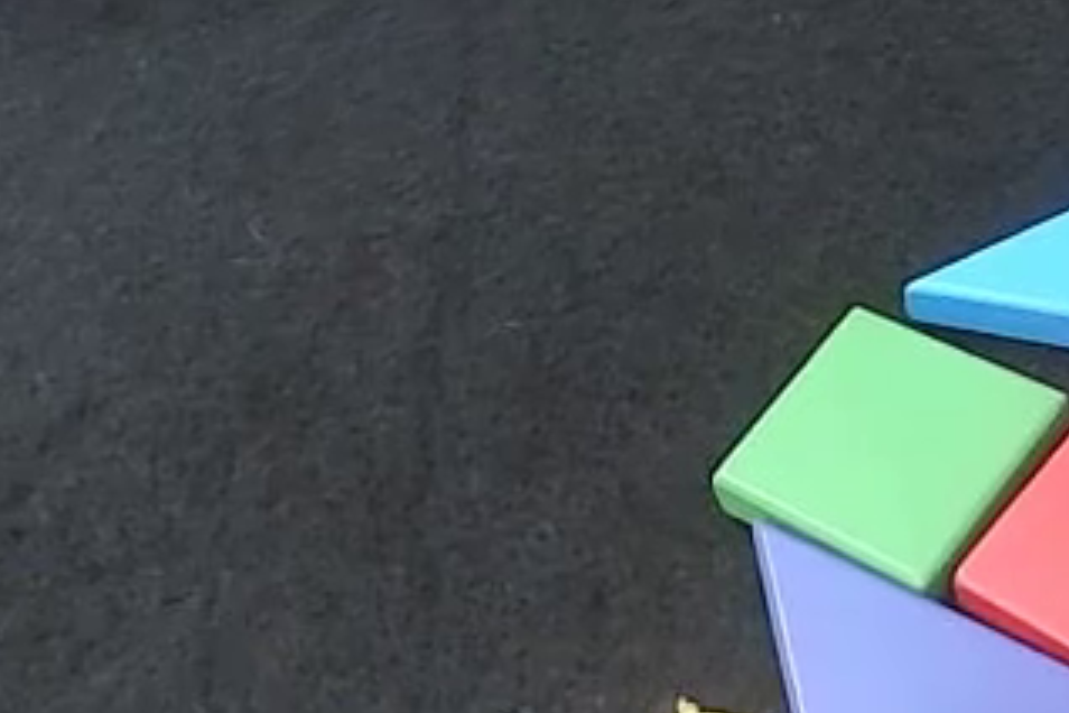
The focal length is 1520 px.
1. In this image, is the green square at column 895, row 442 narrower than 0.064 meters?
yes
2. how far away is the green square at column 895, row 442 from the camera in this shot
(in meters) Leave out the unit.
0.205
